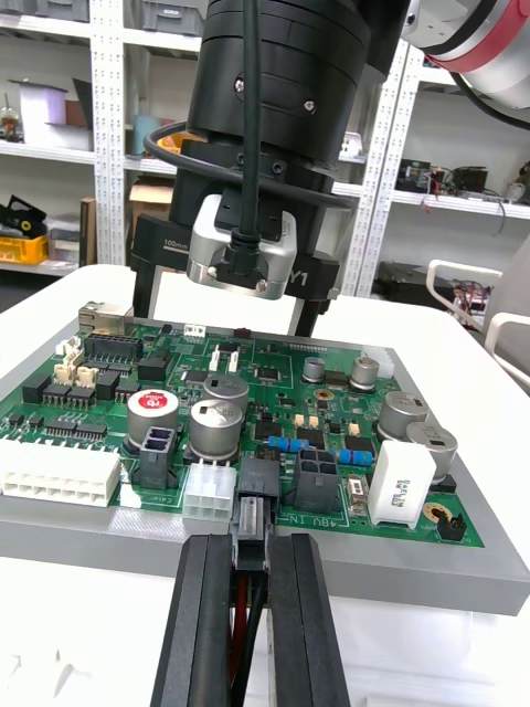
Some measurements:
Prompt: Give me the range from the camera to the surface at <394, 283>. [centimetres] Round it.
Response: Looks like 237 centimetres.

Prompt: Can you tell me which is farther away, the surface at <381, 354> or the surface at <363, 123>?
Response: The surface at <363, 123> sits farther back.

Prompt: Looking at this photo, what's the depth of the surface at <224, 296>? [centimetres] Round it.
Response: 75 centimetres or so.

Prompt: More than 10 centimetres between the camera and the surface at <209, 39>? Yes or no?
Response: yes

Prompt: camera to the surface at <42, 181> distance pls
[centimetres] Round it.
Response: Around 243 centimetres.

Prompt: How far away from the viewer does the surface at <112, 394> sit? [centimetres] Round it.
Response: The camera is 18 centimetres from the surface at <112, 394>.

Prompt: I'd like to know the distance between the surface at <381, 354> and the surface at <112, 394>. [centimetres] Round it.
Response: Estimated: 15 centimetres.

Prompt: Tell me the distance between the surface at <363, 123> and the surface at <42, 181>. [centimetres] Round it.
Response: Around 178 centimetres, point to point.

